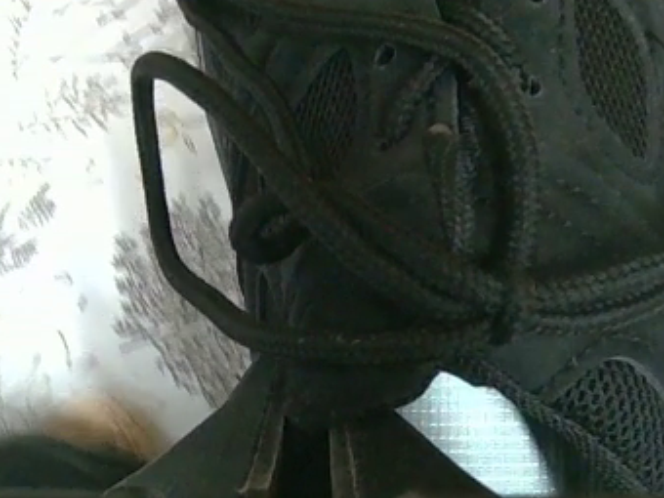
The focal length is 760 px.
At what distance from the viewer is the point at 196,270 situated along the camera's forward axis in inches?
8.76

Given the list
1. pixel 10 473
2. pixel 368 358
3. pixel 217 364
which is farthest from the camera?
pixel 217 364

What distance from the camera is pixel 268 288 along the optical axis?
11.4 centimetres

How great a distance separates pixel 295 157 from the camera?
0.365 ft

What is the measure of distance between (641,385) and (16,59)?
0.203 meters

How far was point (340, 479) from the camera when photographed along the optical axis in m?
0.083

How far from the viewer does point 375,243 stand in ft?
0.329

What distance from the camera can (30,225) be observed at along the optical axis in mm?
227

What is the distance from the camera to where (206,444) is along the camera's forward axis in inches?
3.61

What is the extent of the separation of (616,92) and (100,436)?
0.563ft

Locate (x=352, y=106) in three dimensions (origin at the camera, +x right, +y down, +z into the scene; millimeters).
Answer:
(3, -21, 112)

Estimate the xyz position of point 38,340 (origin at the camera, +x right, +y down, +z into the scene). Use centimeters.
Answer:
(-8.7, 2.7, 22.4)

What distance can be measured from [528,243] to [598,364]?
0.072ft

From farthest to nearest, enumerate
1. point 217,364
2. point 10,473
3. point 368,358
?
1. point 217,364
2. point 10,473
3. point 368,358

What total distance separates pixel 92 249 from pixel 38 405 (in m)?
0.049

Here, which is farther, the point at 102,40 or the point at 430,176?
the point at 102,40

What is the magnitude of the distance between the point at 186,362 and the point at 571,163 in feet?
0.468

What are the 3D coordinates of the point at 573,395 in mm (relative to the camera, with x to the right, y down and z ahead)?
(34, 20, 105)

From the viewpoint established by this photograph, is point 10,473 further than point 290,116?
Yes

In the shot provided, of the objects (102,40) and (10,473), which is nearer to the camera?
(10,473)

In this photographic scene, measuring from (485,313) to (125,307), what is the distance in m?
0.149

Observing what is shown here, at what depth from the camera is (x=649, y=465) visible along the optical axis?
0.108 m

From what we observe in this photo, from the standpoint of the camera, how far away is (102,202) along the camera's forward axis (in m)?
0.226
